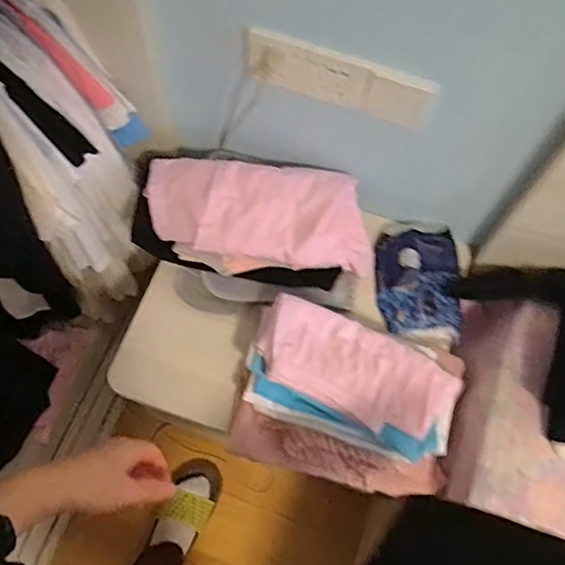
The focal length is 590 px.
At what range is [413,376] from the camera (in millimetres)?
847

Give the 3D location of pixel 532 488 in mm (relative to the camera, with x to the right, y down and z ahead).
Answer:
(326, 269, 767)

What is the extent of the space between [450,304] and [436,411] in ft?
0.653

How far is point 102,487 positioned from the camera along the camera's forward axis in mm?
503

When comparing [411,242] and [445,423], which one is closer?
[445,423]

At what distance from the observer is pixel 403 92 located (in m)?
0.772

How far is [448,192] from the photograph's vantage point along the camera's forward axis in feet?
3.539

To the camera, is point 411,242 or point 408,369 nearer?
point 408,369

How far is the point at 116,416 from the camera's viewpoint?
1271 mm

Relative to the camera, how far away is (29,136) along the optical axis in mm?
770

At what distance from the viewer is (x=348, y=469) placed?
840mm

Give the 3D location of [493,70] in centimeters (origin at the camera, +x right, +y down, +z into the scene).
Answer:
(35.0, -35.2, 97.3)

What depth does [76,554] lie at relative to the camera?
1.149 m

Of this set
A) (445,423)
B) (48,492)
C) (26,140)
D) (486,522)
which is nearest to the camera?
(48,492)

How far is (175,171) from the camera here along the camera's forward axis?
0.926 meters

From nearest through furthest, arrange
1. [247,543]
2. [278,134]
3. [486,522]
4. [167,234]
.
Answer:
[486,522]
[167,234]
[278,134]
[247,543]

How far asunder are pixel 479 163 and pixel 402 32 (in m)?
0.263

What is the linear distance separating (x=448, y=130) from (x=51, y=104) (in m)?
0.652

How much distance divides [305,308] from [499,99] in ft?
1.632

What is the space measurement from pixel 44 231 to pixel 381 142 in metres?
0.601

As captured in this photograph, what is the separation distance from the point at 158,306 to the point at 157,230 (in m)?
0.130

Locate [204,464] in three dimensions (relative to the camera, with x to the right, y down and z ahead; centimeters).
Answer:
(-16.3, 37.9, 122.4)

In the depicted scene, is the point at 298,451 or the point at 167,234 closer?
the point at 298,451
